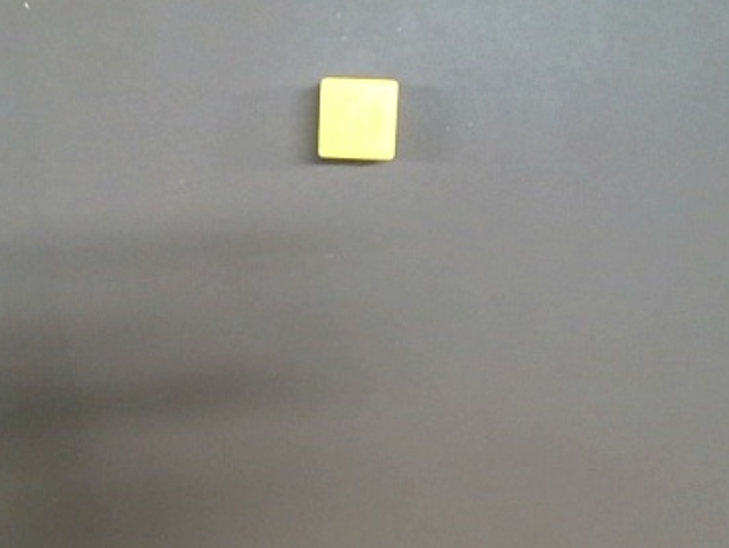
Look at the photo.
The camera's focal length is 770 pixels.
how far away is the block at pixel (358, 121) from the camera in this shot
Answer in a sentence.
The block at pixel (358, 121) lies at roughly 49.7 centimetres from the camera.

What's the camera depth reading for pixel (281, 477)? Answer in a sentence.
Pixel (281, 477) lies at roughly 59.3 centimetres from the camera.

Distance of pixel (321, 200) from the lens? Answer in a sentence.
The picture puts pixel (321, 200) at a depth of 55.4 centimetres.

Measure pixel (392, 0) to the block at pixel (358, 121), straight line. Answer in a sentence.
In the real scene, pixel (392, 0) and the block at pixel (358, 121) are separated by 9.5 centimetres, point to point.

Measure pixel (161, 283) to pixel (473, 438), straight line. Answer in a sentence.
In the real scene, pixel (161, 283) and pixel (473, 438) are separated by 26.6 centimetres, point to point.

